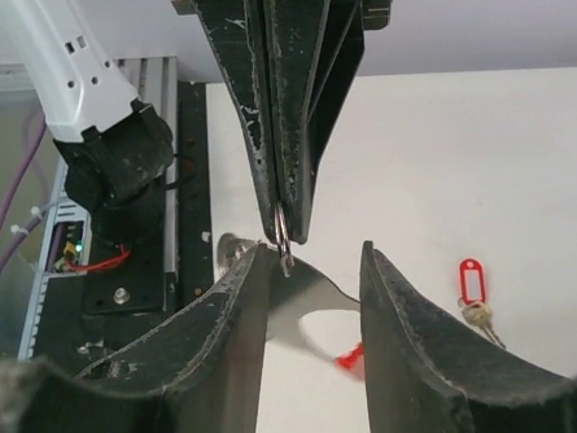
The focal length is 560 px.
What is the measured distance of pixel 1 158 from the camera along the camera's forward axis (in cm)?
64.3

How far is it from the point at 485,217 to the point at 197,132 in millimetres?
350

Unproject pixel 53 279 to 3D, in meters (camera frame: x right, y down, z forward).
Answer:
(-0.217, 0.058, 0.532)

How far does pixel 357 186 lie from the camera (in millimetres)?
628

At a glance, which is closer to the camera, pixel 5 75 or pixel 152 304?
pixel 152 304

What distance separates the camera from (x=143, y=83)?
74.0 cm

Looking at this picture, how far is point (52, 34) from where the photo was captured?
41.1 centimetres

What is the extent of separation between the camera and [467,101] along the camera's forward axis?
2.408 ft

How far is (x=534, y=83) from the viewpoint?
764 mm

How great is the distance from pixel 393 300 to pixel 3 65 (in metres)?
0.783

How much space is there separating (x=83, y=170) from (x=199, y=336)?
41.0 centimetres

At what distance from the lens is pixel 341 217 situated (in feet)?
1.958

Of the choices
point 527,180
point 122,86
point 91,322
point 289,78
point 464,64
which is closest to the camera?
point 289,78

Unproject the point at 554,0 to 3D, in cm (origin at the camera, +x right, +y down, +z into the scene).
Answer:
(38.7, -31.4, 77.9)

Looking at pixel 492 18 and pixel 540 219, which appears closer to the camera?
pixel 540 219

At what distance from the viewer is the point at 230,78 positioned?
0.155 m

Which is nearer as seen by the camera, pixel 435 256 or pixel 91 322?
pixel 91 322

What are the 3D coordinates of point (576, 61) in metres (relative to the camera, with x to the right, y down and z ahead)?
(0.466, -0.250, 0.868)

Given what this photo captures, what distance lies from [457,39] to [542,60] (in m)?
0.160

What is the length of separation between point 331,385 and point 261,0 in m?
0.388

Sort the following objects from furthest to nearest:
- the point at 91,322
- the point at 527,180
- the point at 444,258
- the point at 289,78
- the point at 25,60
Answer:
the point at 527,180, the point at 444,258, the point at 91,322, the point at 25,60, the point at 289,78

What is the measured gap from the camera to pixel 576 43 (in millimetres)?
839

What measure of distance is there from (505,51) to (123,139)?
63.0cm
